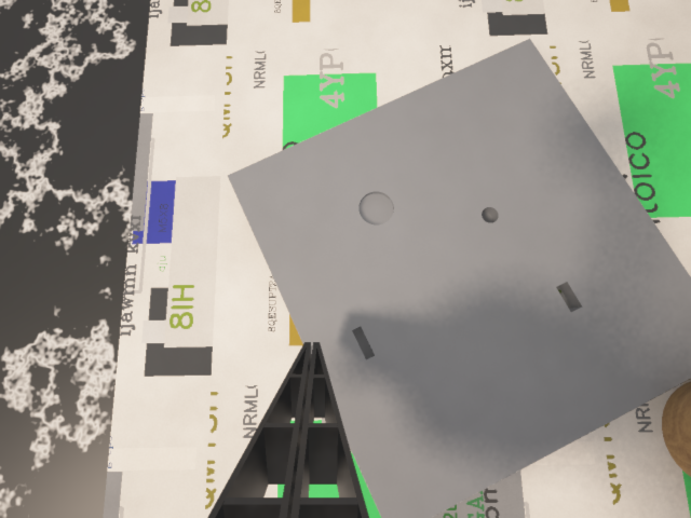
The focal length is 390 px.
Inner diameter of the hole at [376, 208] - 0.019 meters
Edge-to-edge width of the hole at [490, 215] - 0.009 meters
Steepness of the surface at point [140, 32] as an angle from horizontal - 0°
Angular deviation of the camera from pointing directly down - 11°
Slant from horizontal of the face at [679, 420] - 90°
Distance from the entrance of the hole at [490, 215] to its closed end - 0.008 meters
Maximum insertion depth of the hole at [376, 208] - 0.003 meters
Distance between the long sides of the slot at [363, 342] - 0.005 meters
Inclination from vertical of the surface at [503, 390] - 90°
